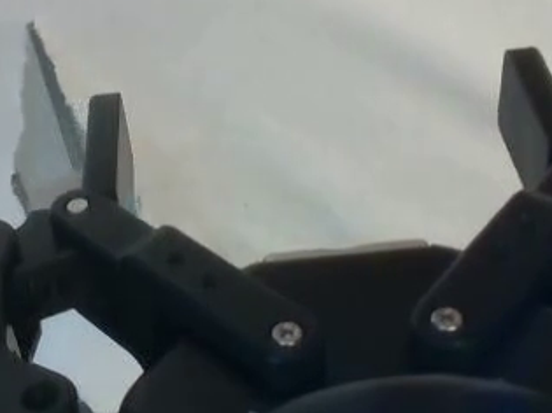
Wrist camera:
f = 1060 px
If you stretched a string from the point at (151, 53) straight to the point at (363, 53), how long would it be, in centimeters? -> 11.6
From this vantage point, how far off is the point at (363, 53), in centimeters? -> 59.0
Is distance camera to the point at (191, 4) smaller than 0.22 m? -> no
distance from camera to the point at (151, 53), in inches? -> 22.4
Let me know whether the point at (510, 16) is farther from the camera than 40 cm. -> yes
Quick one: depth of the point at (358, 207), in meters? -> 0.665
